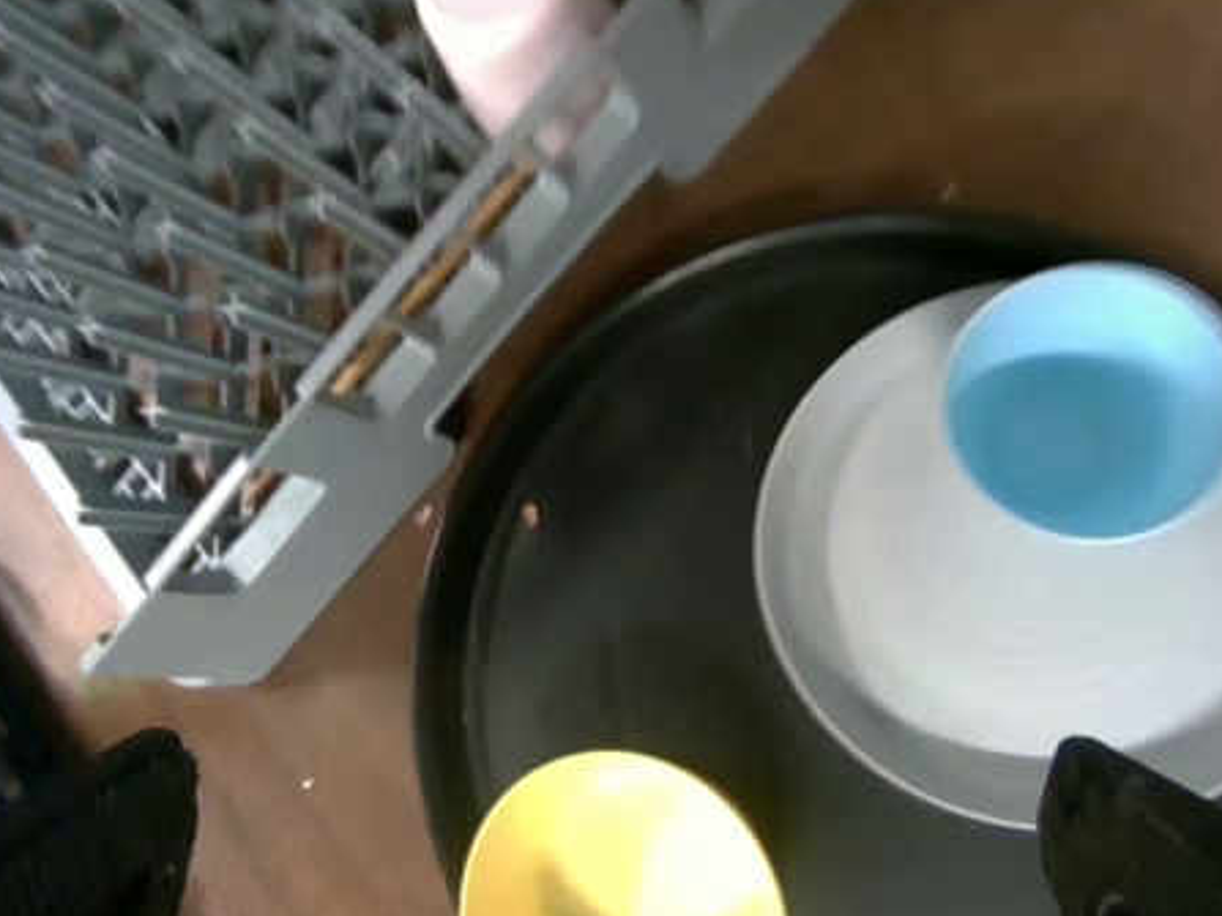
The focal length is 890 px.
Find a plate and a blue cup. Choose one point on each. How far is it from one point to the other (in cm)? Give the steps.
Plate: at (982, 638), depth ≈ 32.1 cm
Blue cup: at (1097, 392), depth ≈ 28.1 cm
Difference across the image ≈ 8.9 cm
Depth difference = 32.1 - 28.1 = 4.0 cm
Straight-line distance = sqrt(difference across the image^2 + depth difference^2) = sqrt(8.9^2 + 4.0^2) = 9.8 cm
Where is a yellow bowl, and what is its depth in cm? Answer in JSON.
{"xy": [616, 857], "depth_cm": 34.9}
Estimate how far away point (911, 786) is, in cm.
30.6
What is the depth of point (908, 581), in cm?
33.2
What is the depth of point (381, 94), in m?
0.435
